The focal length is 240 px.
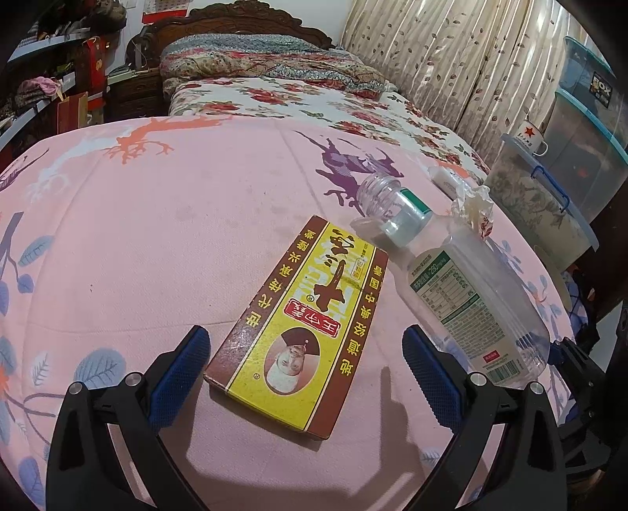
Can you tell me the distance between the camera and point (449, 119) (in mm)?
1157

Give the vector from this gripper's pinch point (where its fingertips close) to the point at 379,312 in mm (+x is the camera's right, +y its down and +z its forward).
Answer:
(50, -2, 29)

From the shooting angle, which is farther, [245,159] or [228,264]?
[245,159]

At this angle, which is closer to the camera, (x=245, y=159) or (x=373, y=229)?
(x=373, y=229)

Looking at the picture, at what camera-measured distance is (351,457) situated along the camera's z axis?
0.315ft

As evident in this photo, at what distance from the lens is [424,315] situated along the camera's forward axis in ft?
0.555

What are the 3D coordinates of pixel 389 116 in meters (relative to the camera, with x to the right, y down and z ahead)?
(0.415, -0.752, 1.010)

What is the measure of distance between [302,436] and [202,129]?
1.225 feet

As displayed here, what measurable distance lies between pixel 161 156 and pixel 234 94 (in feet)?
2.273

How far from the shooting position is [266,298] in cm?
11.6

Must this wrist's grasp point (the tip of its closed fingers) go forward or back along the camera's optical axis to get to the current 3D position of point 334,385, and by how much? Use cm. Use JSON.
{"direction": "back", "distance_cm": 3.2}

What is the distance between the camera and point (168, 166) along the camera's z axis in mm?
206

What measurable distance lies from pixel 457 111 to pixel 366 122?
886 millimetres

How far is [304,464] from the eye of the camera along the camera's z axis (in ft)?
0.294

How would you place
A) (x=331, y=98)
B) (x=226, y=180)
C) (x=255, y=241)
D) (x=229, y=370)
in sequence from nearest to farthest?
1. (x=229, y=370)
2. (x=255, y=241)
3. (x=226, y=180)
4. (x=331, y=98)

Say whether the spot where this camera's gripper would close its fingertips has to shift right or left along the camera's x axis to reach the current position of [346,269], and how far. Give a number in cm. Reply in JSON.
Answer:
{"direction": "right", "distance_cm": 2.3}

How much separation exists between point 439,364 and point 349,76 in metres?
1.658

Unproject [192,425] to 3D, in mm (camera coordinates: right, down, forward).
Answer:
(-56, 78, 87)

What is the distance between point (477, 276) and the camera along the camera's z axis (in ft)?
0.416

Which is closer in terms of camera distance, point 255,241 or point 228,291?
point 228,291

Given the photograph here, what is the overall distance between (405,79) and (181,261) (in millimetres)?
1942

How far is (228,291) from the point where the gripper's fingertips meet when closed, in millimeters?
52

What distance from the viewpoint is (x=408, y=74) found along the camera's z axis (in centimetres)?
123.4

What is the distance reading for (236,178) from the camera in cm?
21.8

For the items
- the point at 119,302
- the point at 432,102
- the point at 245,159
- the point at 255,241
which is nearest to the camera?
the point at 119,302

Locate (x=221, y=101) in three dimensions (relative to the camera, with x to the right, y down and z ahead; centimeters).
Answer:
(-27.0, -51.2, 59.7)

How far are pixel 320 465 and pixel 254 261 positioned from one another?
130 mm
